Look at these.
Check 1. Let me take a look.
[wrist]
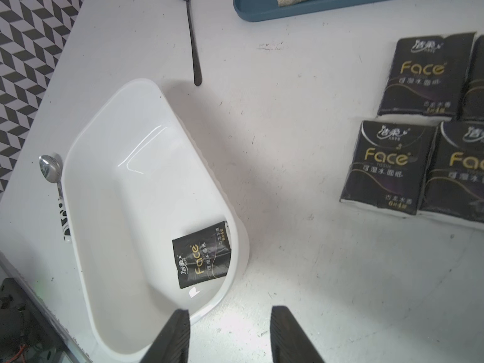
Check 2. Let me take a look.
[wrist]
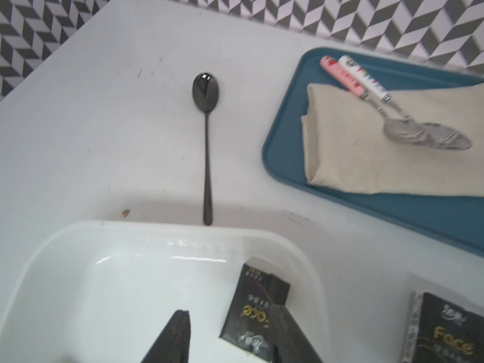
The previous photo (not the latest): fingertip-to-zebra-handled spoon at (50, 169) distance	15.5 inches.
